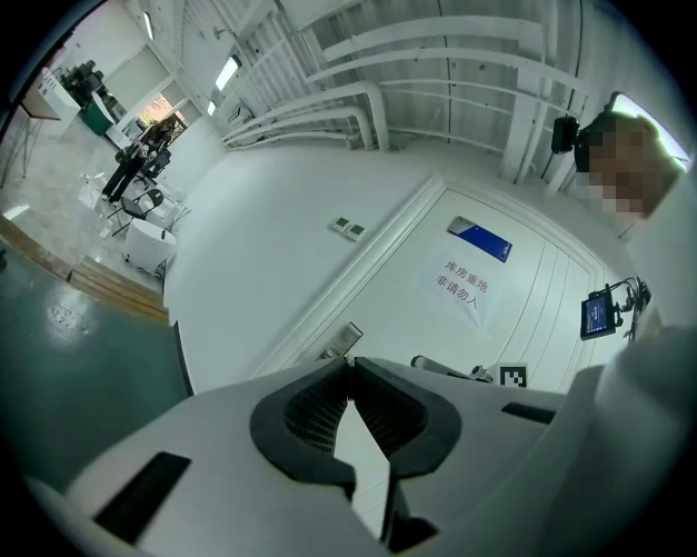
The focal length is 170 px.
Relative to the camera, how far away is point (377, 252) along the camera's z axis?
2.391 ft

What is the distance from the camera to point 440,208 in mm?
750

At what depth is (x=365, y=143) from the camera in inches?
44.92

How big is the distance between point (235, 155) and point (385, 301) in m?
4.860

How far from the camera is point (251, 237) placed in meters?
1.124

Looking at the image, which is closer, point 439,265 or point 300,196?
point 439,265

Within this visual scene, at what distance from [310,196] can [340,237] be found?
1.643 feet

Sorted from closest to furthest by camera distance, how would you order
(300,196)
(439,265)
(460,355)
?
(460,355) → (439,265) → (300,196)

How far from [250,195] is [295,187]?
63.0cm

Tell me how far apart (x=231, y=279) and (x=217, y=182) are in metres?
2.730

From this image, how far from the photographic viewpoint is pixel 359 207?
903mm

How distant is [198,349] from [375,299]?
1197mm

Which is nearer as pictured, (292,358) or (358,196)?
(292,358)

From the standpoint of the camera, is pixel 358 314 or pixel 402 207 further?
pixel 402 207

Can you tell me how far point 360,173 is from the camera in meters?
1.049

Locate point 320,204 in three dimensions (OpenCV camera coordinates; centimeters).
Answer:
(-17.9, -48.1, 102.4)

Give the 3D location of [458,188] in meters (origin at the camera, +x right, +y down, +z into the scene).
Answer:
(0.605, -0.496, 0.765)

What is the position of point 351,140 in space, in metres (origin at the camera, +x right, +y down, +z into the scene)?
(0.029, -1.165, 1.185)

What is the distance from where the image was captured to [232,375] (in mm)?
706

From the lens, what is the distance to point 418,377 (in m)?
0.072

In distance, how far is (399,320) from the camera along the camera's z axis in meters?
0.602

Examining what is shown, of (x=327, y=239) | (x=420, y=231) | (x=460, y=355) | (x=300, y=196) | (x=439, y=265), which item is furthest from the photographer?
(x=300, y=196)

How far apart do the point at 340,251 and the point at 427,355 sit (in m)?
0.581
